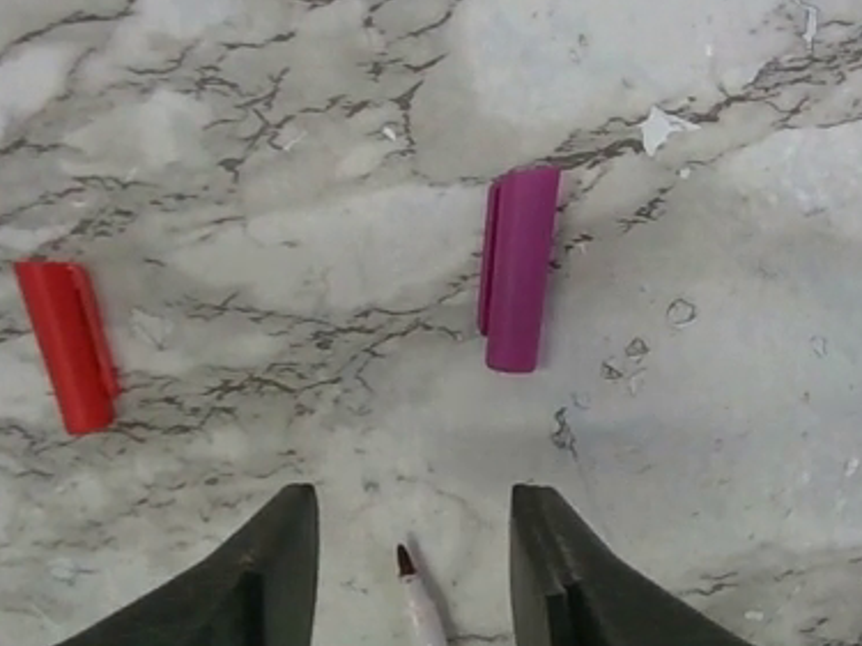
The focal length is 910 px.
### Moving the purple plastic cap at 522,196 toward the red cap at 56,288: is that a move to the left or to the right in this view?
left

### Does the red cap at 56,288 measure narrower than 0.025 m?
yep

